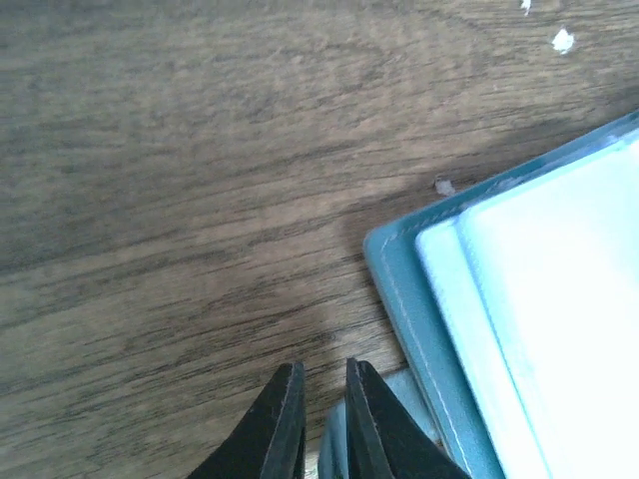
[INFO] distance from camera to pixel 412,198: 112 millimeters
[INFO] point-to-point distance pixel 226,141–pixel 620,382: 126 millimeters
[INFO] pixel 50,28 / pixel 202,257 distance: 69 millimeters
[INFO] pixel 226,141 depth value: 104 millimeters
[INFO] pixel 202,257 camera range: 102 millimeters
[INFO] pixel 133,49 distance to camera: 101 millimeters
